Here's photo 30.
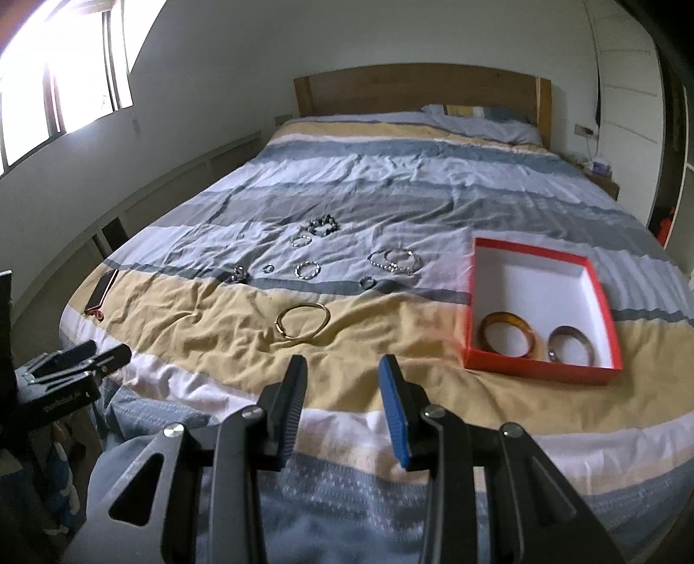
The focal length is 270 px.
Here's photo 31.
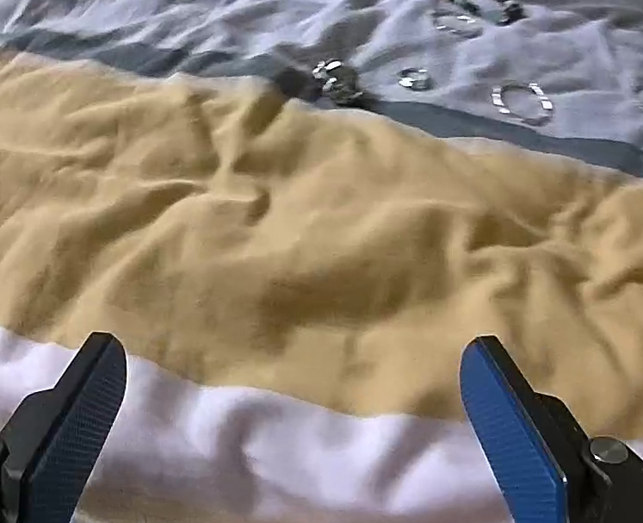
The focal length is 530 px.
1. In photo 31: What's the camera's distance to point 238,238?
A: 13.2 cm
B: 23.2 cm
B
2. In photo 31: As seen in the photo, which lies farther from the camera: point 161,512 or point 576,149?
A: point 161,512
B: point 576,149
B
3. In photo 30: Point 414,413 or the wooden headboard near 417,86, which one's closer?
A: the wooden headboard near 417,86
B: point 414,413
B
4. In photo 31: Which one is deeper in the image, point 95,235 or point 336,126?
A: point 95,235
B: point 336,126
B
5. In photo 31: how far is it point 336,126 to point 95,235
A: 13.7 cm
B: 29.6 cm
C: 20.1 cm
A
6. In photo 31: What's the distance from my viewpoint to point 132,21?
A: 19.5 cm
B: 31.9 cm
B
